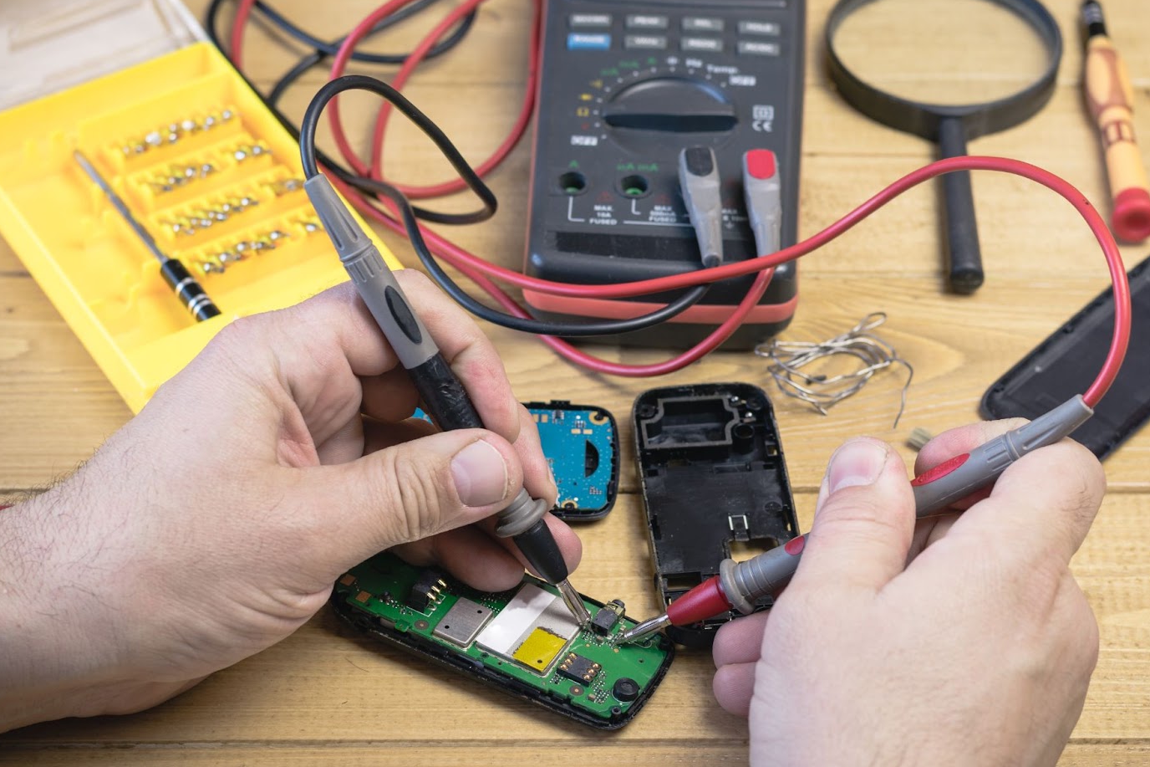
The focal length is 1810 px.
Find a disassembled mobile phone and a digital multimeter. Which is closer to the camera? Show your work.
Disassembled mobile phone: at (509, 637), depth: about 54.2 cm
Digital multimeter: at (664, 93), depth: about 65.4 cm
Depths: 54.2 < 65.4
Answer: disassembled mobile phone
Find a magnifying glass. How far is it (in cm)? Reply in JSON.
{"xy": [943, 71], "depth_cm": 71.6}
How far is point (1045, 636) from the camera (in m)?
0.489
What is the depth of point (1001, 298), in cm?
64.7
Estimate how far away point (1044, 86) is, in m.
0.693
